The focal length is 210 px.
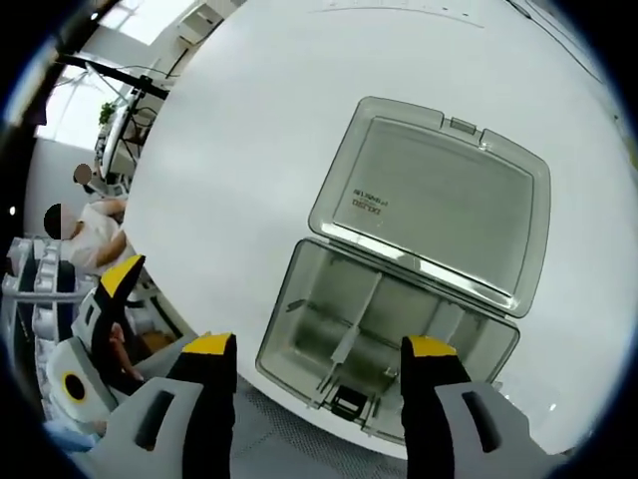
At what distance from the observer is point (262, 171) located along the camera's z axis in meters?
0.21

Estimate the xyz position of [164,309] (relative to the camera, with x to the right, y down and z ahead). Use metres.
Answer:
(-1.467, 0.628, 1.532)

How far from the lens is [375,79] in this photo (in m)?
0.16

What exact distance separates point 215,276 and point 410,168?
0.753ft

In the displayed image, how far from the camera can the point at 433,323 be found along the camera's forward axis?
13.7 centimetres

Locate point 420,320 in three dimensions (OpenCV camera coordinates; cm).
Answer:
(7.7, 5.9, 14.1)

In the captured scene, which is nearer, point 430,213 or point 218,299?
point 430,213

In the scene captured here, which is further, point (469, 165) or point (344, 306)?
point (344, 306)

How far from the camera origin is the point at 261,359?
144 mm

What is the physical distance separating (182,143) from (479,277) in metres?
0.44

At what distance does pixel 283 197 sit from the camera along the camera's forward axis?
194mm

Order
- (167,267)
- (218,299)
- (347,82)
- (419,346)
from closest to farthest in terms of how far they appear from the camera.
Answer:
(419,346) → (347,82) → (218,299) → (167,267)

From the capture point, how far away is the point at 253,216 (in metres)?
0.21

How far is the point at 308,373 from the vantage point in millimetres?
158

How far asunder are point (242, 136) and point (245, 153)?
0.095 feet

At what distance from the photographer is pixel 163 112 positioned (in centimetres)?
37.1

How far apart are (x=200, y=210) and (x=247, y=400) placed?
0.26 metres

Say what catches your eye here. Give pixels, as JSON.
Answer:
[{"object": "clear grey plastic box", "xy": [289, 309]}]
